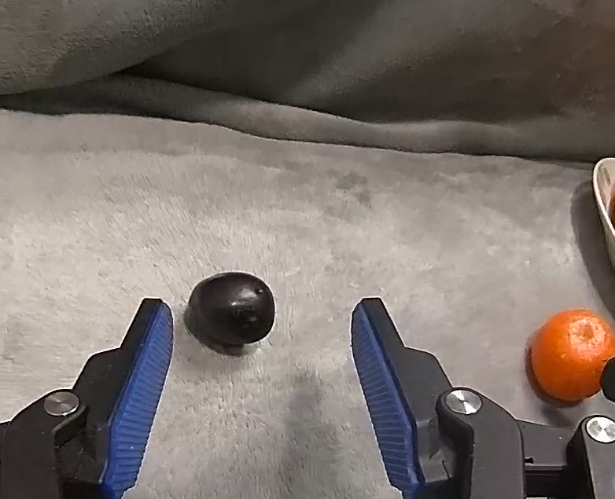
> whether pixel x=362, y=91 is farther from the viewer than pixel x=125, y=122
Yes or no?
yes
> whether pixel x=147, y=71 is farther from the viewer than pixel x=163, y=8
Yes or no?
yes
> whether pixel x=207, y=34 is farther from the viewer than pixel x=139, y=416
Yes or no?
yes
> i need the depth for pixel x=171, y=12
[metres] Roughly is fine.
0.17
